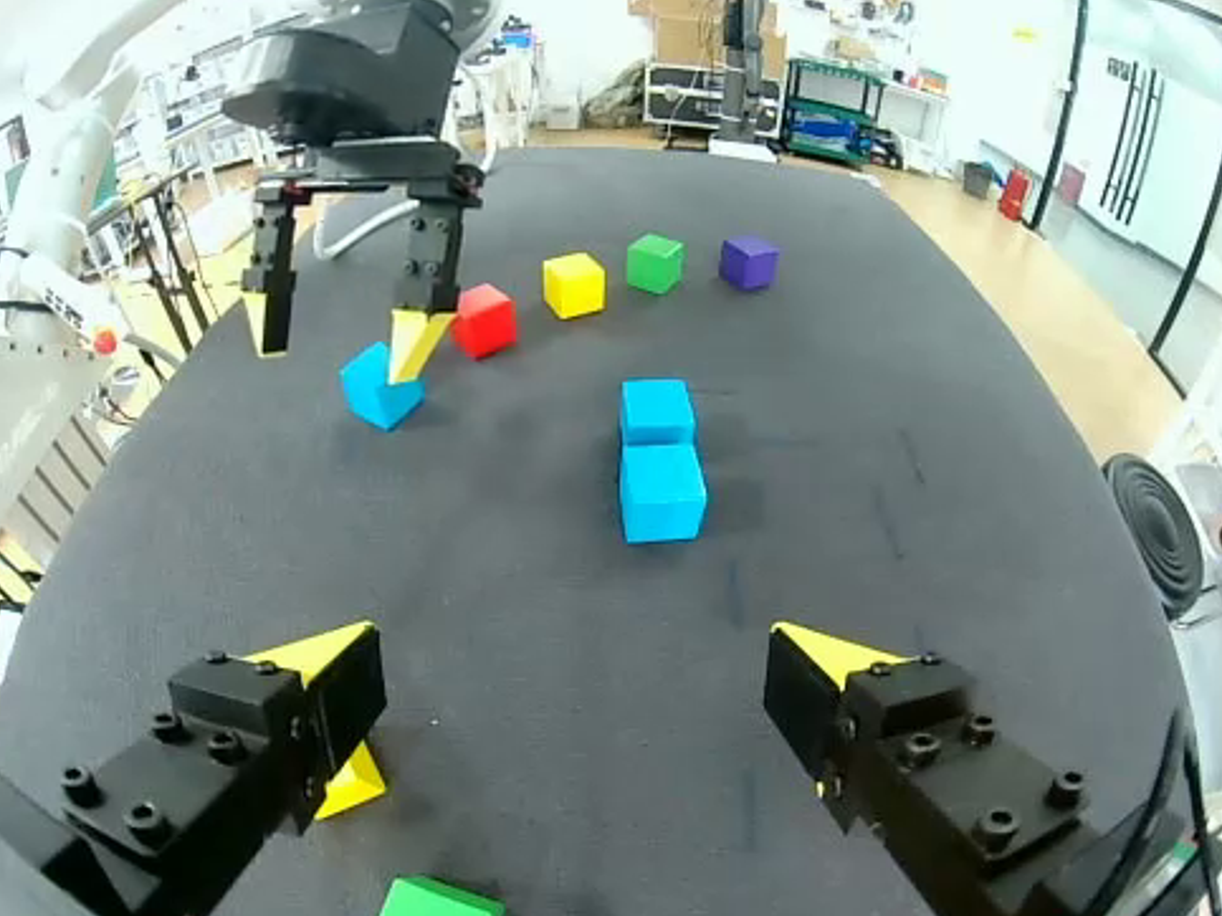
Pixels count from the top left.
**To wedge a folded napkin into the gap between the red cube at (484, 320) and the purple cube at (750, 261), which side of the red cube at (484, 320) should it go against, from the camera's view: right or left?**
right

**Which direction, right or left in the image, do you nudge the red cube at (484, 320) to move it nearer the purple cube at (750, 261)?**
right

